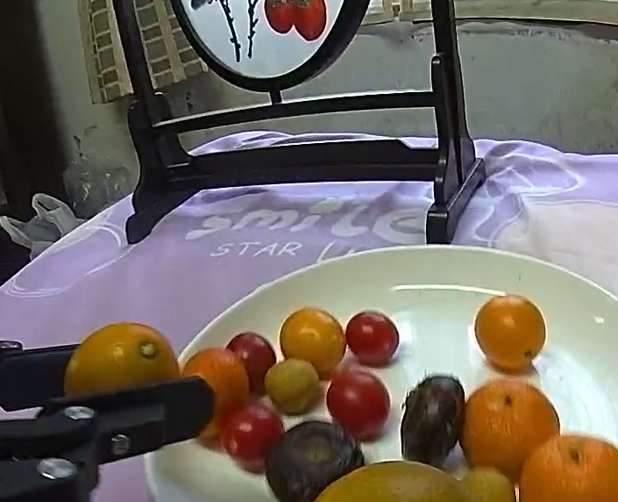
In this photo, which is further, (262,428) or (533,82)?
(533,82)

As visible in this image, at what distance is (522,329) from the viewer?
0.25 m

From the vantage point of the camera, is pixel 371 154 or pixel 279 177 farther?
pixel 279 177

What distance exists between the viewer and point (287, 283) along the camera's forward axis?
1.121ft

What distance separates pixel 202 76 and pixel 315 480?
1.26 m

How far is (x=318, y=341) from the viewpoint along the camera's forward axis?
10.91 inches

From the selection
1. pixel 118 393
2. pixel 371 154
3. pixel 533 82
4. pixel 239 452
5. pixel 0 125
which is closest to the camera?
pixel 118 393

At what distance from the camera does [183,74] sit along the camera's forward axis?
1209 mm

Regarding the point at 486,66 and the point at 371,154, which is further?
the point at 486,66

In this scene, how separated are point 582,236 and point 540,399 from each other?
21.6 cm

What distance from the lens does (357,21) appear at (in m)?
0.41

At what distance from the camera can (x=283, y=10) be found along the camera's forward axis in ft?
1.51

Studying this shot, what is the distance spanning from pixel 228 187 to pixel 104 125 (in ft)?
3.58

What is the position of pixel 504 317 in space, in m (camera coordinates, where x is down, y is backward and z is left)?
(0.031, -0.260, -0.098)

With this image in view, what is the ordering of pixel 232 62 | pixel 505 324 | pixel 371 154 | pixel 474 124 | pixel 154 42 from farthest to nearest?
pixel 154 42
pixel 474 124
pixel 232 62
pixel 371 154
pixel 505 324

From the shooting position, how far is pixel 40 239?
1.26 metres

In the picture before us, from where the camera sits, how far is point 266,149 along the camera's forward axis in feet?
1.83

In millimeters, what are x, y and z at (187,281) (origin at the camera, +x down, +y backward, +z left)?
(22, -443, 101)

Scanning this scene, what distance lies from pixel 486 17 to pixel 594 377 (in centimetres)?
91.1

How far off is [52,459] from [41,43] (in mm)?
1768

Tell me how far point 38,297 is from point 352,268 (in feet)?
1.10

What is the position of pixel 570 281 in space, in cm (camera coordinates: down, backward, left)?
(1.2, -29.0, -15.1)

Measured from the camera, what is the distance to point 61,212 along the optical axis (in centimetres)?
123.1
